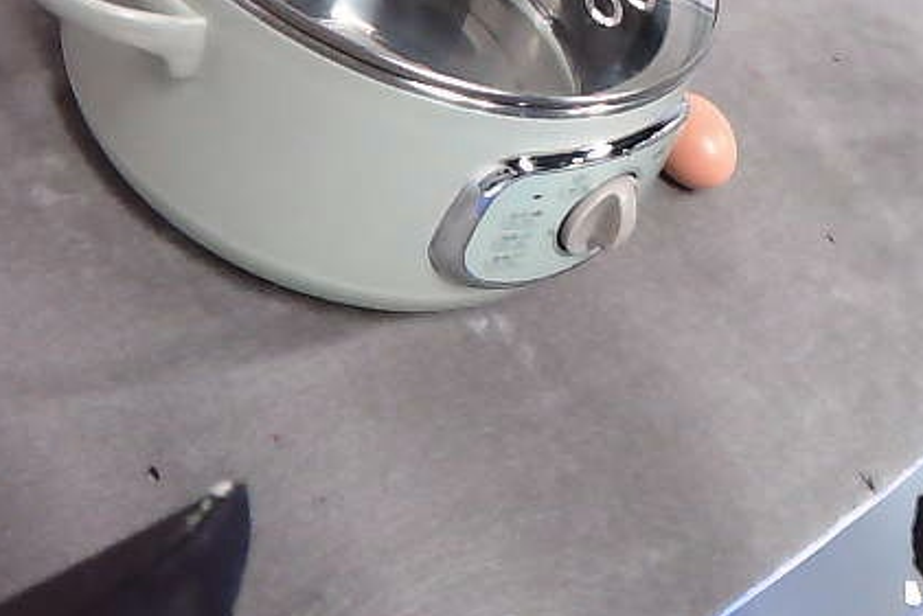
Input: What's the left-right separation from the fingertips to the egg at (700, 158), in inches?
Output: 2.4 to the right
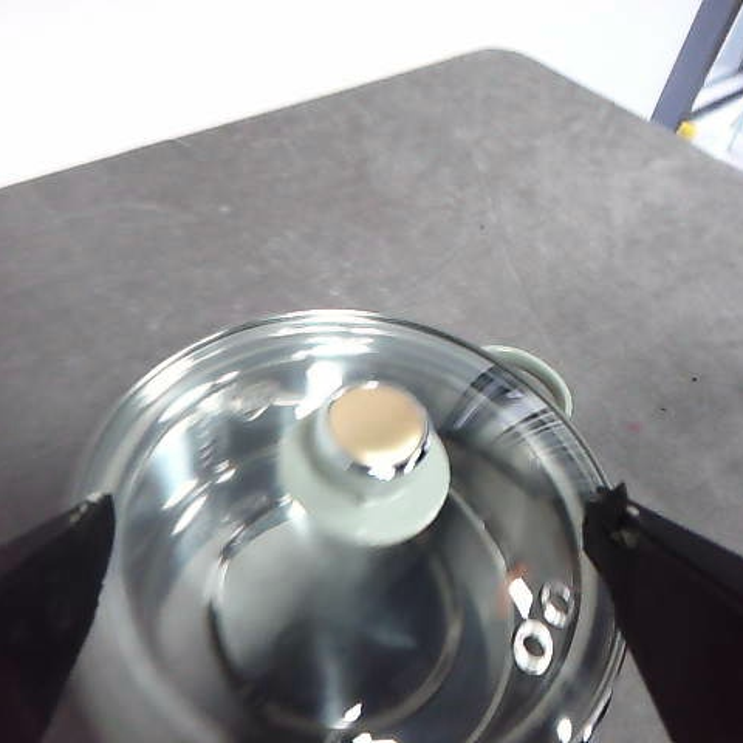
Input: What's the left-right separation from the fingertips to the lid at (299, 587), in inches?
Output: 1.1 to the left
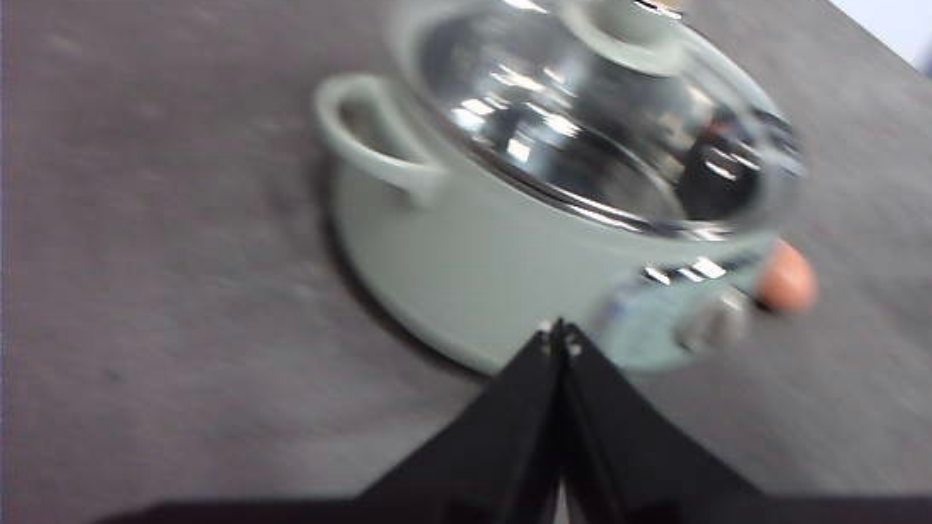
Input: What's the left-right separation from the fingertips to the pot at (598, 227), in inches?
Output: 0.7 to the right
